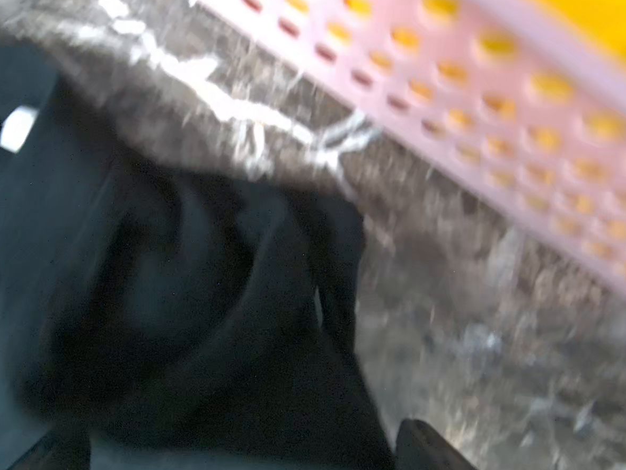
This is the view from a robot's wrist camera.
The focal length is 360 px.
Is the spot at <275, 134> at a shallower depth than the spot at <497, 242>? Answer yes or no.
Yes.
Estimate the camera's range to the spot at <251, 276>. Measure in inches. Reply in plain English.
Close to 5.1 inches.
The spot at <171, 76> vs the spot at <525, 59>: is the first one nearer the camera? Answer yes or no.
No.
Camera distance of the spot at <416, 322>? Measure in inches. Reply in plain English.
Somewhere near 6.3 inches.
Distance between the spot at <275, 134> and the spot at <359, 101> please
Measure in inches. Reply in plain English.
roughly 1.3 inches
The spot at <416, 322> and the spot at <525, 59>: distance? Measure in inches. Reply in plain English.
The distance is about 4.0 inches.
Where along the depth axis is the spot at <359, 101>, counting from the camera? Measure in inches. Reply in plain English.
Close to 5.5 inches.
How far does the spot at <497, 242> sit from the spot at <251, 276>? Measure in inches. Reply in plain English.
Just about 4.1 inches.
